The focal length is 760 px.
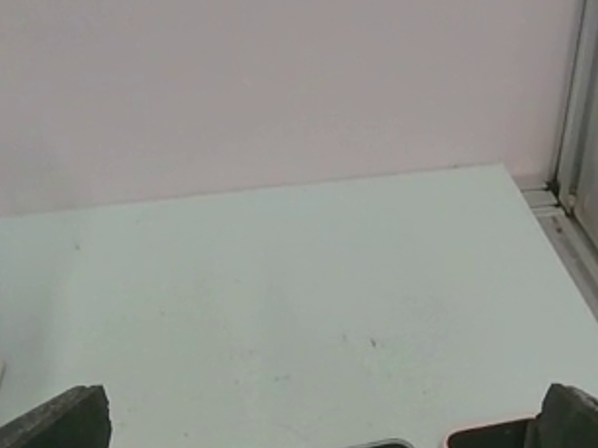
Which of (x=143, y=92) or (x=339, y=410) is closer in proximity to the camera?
(x=339, y=410)

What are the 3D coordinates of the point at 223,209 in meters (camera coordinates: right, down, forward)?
(-0.070, -0.012, 0.718)

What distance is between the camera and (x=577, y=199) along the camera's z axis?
0.727m

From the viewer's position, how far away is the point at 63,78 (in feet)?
2.182

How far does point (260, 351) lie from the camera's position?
0.559 m

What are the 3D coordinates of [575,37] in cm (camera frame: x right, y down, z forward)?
(24.3, -16.2, 68.2)

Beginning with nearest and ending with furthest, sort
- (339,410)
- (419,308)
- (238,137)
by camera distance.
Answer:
(339,410) → (419,308) → (238,137)

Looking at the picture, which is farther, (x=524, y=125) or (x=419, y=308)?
(x=524, y=125)

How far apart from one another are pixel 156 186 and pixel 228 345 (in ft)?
0.720

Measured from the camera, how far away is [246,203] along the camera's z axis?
72.4 centimetres

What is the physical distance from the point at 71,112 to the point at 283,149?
189mm

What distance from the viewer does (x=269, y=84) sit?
2.244 feet

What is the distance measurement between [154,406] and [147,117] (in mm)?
278

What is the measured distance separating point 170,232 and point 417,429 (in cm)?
30.8

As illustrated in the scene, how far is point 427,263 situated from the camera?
635mm

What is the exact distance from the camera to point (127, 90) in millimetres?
675

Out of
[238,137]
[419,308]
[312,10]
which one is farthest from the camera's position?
[238,137]

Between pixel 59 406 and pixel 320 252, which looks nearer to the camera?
pixel 59 406

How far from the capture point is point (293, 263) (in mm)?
643

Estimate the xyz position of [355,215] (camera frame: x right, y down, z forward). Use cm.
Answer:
(5.2, -0.7, 69.9)

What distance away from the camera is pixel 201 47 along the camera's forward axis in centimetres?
66.0

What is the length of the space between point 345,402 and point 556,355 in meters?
0.158

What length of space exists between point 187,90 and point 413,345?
0.981 feet
